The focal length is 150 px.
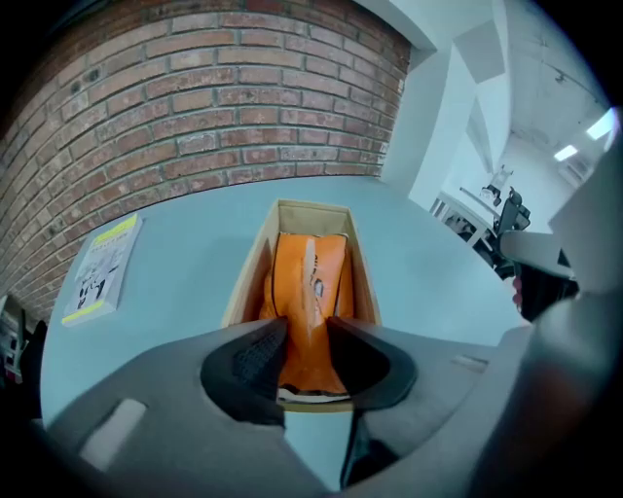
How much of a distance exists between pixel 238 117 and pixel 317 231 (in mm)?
393

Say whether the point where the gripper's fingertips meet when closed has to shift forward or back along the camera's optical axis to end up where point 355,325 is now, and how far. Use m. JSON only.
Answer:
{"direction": "back", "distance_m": 0.030}

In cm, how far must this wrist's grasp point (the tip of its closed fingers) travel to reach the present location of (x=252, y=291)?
6.4

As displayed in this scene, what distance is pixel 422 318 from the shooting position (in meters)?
0.187

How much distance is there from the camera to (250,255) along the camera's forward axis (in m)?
0.132

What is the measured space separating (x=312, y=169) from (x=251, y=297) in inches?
20.74

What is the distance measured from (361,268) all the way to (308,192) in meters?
0.356

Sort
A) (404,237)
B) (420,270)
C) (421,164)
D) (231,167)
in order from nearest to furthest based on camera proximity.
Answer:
1. (420,270)
2. (404,237)
3. (231,167)
4. (421,164)

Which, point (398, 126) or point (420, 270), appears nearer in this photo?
point (420, 270)

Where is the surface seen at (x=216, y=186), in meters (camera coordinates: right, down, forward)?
(-0.293, -0.191, 0.402)

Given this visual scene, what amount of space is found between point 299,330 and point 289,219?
17.2cm

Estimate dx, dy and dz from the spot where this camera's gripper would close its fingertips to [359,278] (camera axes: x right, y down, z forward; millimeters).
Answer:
(41, -22, 28)

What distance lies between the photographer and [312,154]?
47.9 centimetres

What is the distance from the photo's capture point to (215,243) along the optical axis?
0.247 m

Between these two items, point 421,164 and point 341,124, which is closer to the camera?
point 341,124

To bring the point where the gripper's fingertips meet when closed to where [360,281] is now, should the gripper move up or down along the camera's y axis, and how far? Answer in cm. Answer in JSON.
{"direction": "up", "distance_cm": 1.9}

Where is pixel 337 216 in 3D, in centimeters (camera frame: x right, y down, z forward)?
(4.4, -4.7, 22.4)

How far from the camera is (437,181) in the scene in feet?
2.088

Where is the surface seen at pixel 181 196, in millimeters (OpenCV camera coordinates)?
(-394, -153, 358)

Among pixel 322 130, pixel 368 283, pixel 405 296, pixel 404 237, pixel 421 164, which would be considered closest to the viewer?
pixel 368 283

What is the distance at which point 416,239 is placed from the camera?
334 mm

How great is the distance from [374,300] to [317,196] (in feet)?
1.190

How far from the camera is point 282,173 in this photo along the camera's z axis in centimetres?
48.1

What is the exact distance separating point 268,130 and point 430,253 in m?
0.560

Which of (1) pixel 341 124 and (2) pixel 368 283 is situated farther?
(1) pixel 341 124

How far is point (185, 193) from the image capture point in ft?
1.188

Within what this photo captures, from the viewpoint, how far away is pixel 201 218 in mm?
295
